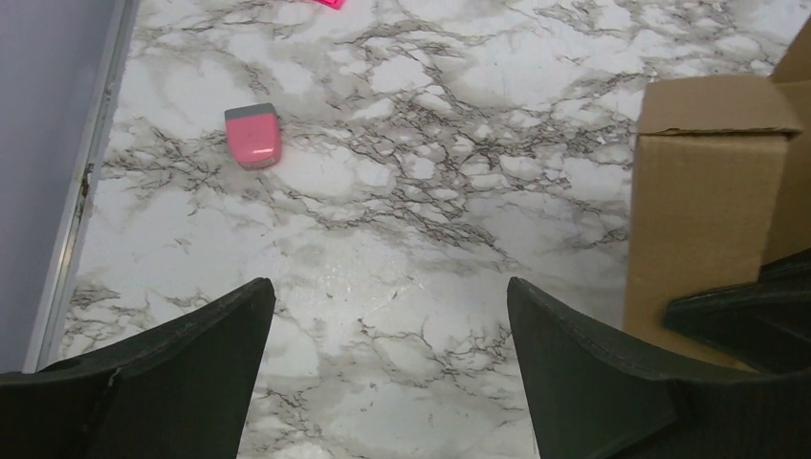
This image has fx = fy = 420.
A card covers exactly one half of the image, left or right. Which half must it be if the pink eraser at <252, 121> is showing? right
If this photo were flipped top-to-bottom, on which side of centre would the pink eraser be: right or left? left
In a vertically flipped version of this photo, is the box at <719, 123> on the right or left? right
